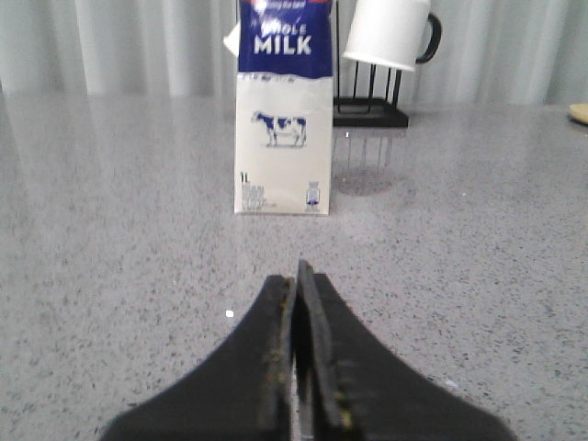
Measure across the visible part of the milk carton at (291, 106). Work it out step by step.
Real size ≈ 6.6 cm
Edge pixels: (236, 105), (331, 107)
Size in the image = √((331 − 236)² + (107 − 105)²) = 95 px
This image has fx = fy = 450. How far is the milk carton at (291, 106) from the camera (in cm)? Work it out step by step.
Depth = focal length × real size ÷ size in the image = 450 × 6.6 ÷ 95 = 31.3 cm
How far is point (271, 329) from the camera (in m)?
0.087
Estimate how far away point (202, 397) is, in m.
0.063
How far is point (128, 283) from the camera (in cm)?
26.7
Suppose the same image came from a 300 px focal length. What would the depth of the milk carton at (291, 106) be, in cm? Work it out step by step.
Depth = focal length × real size ÷ size in the image = 300 × 6.6 ÷ 95 = 20.8 cm
